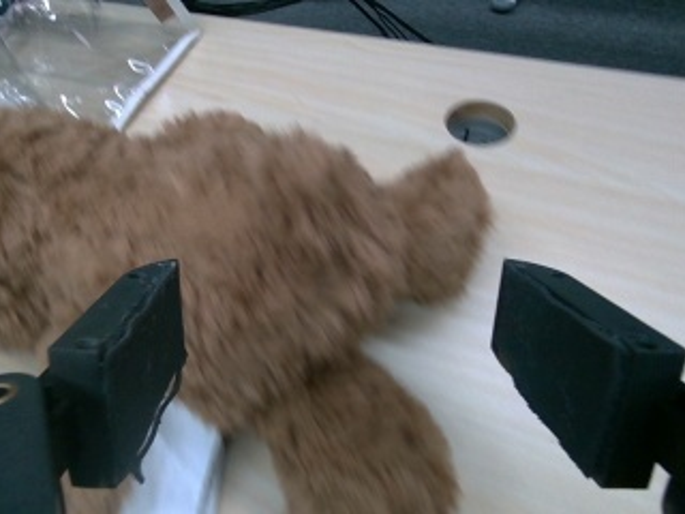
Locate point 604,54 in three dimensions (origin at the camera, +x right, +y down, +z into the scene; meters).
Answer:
(0.739, -0.575, 1.387)

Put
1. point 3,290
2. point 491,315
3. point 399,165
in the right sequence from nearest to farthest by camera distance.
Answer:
point 3,290 < point 491,315 < point 399,165

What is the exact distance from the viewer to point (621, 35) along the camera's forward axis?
1429mm

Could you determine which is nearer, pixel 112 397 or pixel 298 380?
pixel 112 397

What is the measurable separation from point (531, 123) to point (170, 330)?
33.4 cm

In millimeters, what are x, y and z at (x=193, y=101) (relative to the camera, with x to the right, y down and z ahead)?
(-129, -134, 391)

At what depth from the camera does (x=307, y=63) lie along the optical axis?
1.340 feet

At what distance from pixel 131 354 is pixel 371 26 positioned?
167.6 centimetres

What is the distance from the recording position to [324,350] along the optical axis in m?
0.180

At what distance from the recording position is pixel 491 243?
29.5 centimetres

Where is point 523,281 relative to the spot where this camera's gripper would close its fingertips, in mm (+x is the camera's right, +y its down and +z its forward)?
(35, -2, -22)

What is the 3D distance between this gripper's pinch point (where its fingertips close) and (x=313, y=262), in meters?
0.060

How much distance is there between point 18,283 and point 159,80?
10.87 inches

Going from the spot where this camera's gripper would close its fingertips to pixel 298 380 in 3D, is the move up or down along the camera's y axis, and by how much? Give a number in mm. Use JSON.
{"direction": "down", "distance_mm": 43}

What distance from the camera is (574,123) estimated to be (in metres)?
0.348

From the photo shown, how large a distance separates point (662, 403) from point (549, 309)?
0.80 inches

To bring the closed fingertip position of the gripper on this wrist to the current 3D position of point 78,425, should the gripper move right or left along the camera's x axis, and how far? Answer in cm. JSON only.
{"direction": "left", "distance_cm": 3.6}

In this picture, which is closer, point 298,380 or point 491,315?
point 298,380

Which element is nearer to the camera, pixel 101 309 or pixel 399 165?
pixel 101 309

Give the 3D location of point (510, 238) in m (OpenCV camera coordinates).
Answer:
(0.102, -0.011, 0.296)

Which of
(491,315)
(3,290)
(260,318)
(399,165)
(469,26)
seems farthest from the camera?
(469,26)

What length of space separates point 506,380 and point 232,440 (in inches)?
5.71

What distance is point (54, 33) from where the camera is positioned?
468 mm

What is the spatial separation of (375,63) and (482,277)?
222 mm

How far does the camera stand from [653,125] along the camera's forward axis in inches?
13.45

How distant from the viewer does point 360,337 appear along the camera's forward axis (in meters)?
0.185

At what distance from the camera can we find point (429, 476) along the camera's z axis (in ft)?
0.600
